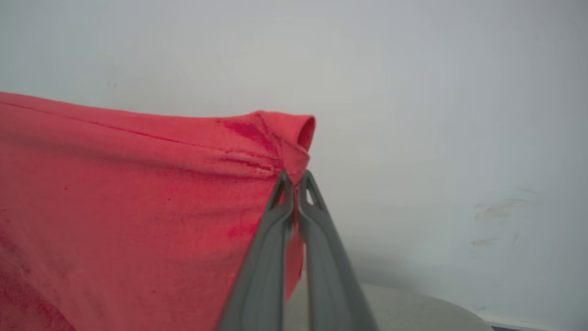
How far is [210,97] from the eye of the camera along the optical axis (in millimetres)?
380

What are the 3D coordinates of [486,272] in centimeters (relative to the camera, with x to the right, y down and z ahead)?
(45.6, 25.9, 50.5)

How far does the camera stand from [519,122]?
324 mm

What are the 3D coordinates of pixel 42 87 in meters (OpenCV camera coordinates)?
(-0.502, -0.151, 0.422)

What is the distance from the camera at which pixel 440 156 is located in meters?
0.372

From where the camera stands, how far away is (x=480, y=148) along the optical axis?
35.5 centimetres

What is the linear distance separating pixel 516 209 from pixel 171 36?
671mm

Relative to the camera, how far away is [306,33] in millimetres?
309

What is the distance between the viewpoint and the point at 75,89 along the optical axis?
0.412m

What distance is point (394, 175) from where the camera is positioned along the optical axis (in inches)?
15.99

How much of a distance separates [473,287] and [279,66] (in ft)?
2.256

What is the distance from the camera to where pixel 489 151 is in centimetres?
35.5

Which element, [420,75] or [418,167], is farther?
[418,167]

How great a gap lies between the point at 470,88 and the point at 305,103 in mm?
239

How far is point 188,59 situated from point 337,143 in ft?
0.912

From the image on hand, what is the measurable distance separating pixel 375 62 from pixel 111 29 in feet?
1.351

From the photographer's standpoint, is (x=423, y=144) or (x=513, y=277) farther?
(x=513, y=277)

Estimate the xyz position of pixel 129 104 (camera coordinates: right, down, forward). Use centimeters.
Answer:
(-30.5, -10.9, 41.1)

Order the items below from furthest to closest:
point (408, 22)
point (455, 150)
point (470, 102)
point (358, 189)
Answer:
point (358, 189) > point (455, 150) > point (470, 102) > point (408, 22)

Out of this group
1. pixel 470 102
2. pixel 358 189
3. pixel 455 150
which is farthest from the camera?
pixel 358 189

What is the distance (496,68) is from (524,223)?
32.7 centimetres

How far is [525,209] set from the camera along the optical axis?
1.307 ft
